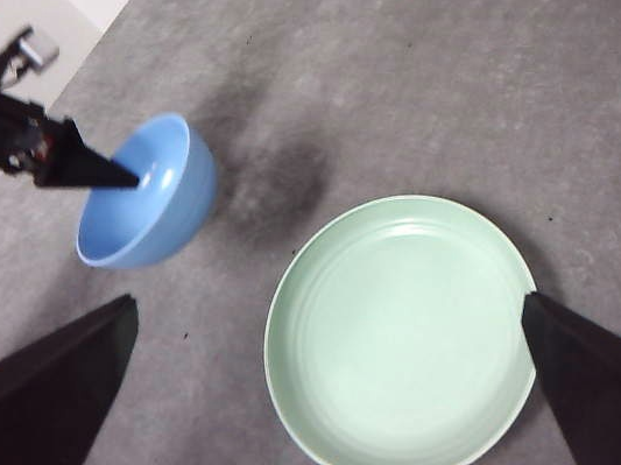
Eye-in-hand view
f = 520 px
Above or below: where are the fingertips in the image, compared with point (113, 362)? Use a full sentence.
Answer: The fingertips appear above point (113, 362) in the image.
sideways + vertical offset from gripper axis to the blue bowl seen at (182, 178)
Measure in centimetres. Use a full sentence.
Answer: In the gripper's frame, pointing the fingers straight at the blue bowl seen at (182, 178) calls for a shift of 10.4 cm to the left and 5.9 cm down.
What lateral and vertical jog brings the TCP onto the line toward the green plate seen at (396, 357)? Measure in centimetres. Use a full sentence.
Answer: Along its own axes, the gripper should go toward the green plate by 4.7 cm to the right and 17.8 cm down.
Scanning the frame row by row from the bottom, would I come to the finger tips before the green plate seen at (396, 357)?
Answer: No.
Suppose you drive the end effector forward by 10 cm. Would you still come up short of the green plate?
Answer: Yes
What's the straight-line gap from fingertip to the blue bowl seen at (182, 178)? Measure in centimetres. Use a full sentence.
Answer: Right now, the blue bowl is 27.0 cm from the gripper tips.
